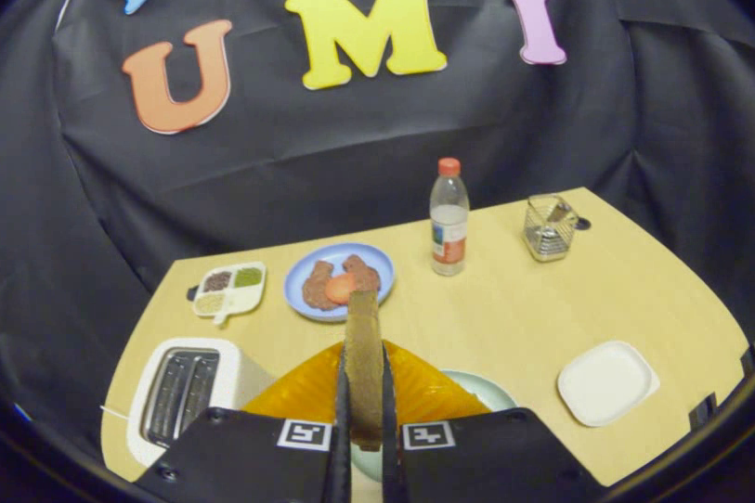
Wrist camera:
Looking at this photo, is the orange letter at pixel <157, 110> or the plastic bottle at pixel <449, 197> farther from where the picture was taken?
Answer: orange letter
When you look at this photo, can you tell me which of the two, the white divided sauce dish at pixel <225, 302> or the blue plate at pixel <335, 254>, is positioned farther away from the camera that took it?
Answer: blue plate
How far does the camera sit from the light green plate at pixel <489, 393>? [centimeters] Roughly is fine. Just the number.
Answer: 28
